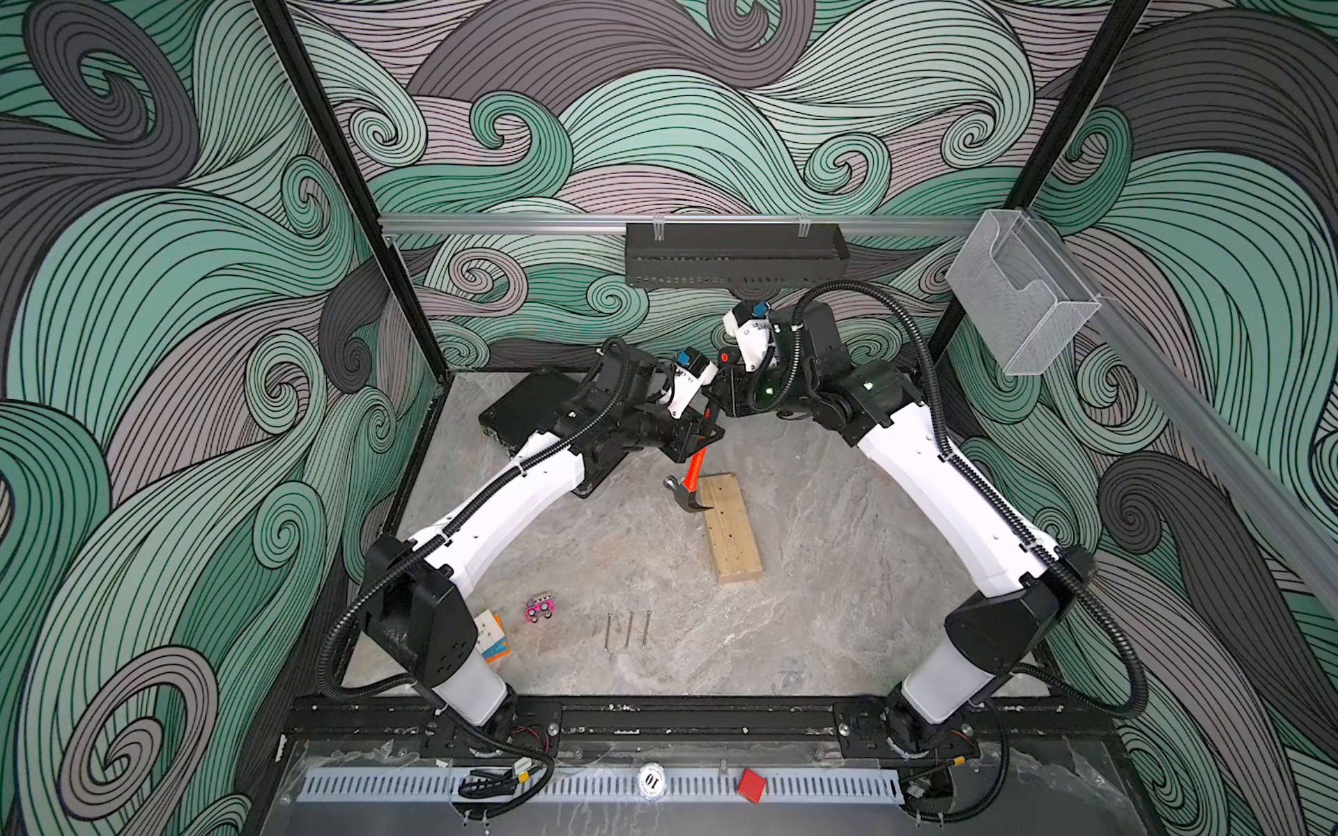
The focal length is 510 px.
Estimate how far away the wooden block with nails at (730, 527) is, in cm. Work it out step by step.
Endpoints: (718, 474), (742, 580)
True size ≈ 20.4 cm
Size in pixels = sqrt((742 - 718)^2 + (580 - 474)^2) = 109 px
Distance from the camera = focal length * true size / size in pixels = 510 * 20.4 / 109 = 95.4 cm
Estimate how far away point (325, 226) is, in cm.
85.5
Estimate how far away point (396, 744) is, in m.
0.736
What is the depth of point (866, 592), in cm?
88.6
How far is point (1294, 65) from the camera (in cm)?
54.4
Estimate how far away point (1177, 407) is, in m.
0.637
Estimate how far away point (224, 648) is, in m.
0.657
